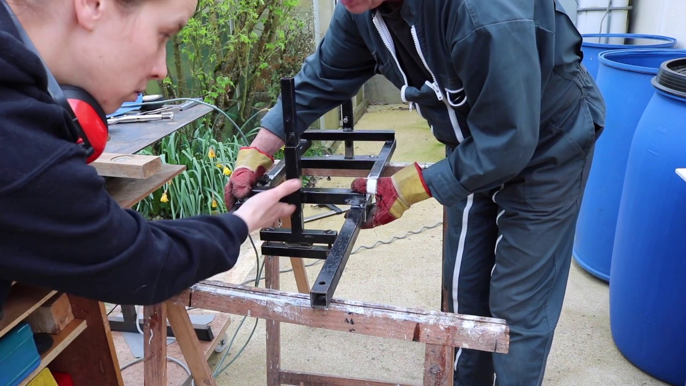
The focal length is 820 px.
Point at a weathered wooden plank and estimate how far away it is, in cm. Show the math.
Location: (356, 318)
Endpoints: (191, 296), (507, 337)
Size in the image = √((507 − 191)² + (337 − 296)²) = 319 px
Real size ≈ 76.8 cm
Depth = focal length × real size / size in the image = 820 × 76.8 / 319 = 197.4 cm
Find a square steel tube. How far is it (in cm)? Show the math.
Location: (292, 149)
Endpoints: (286, 77), (298, 234)
Size in the image = √((298 − 286)² + (234 − 77)²) = 157 px
Real size ≈ 42.5 cm
Depth = focal length × real size / size in the image = 820 × 42.5 / 157 = 222.0 cm
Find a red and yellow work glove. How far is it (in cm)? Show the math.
Location: (394, 194)
Endpoints: (362, 227), (423, 178)
Size in the image = √((423 − 362)² + (227 − 178)²) = 78 px
Real size ≈ 22.6 cm
Depth = focal length × real size / size in the image = 820 × 22.6 / 78 = 237.6 cm
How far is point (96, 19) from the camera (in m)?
1.575
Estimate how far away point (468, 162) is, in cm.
221.9
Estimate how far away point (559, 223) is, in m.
2.429
